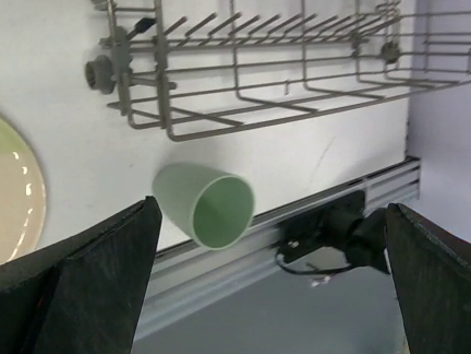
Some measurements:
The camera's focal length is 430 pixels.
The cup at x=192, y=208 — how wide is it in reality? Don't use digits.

seven centimetres

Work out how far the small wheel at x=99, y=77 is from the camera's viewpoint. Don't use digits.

thirty-eight centimetres

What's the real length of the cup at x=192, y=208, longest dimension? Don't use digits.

twelve centimetres

